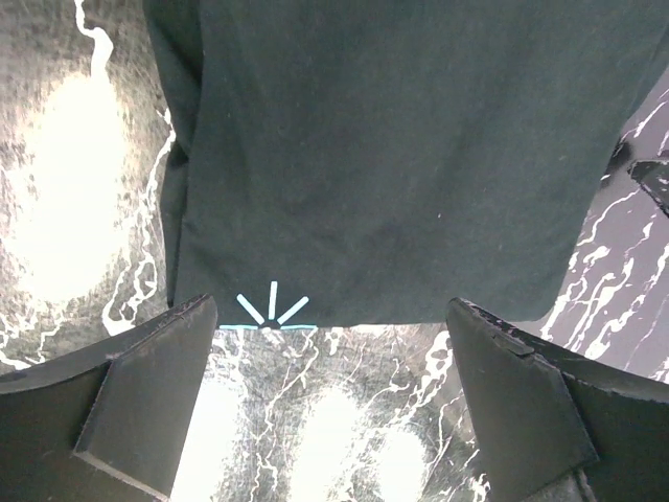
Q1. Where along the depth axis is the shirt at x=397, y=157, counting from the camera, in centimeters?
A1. 21.1 centimeters

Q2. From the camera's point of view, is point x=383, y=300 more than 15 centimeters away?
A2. yes

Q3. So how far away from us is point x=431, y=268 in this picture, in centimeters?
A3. 24.3 centimeters

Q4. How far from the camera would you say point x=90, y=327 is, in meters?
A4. 0.223 meters

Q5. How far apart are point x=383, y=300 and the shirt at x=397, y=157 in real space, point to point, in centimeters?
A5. 8.5 centimeters

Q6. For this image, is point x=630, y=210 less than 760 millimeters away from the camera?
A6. yes

